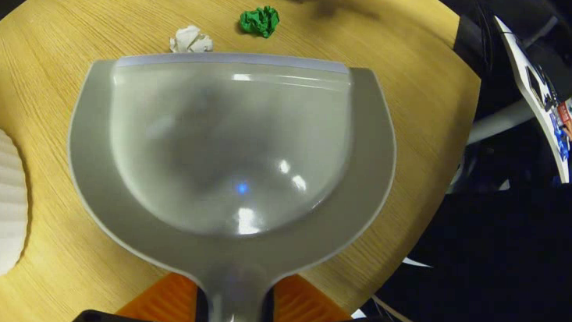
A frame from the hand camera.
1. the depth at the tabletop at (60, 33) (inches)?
around 6.8 in
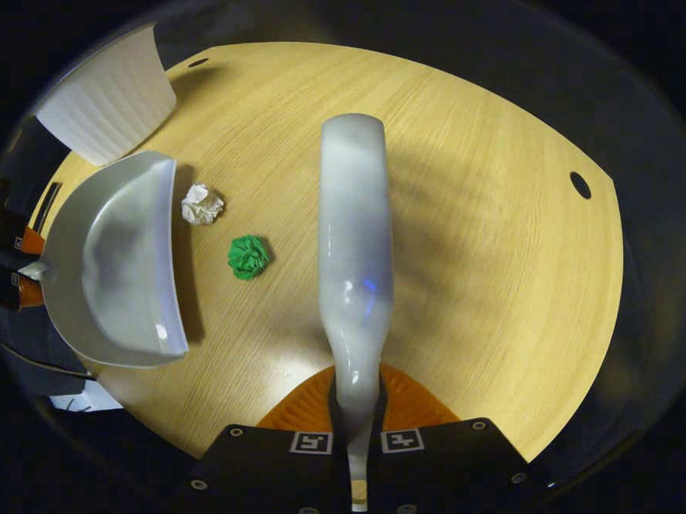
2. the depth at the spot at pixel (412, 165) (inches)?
around 8.2 in
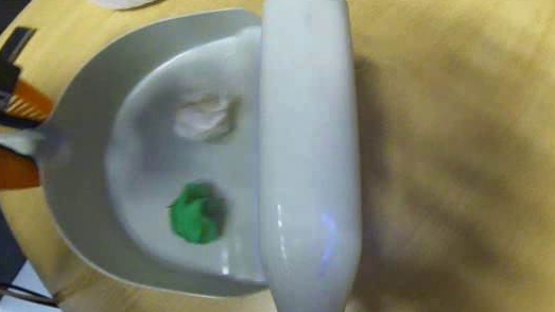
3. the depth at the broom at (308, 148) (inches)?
around 4.0 in
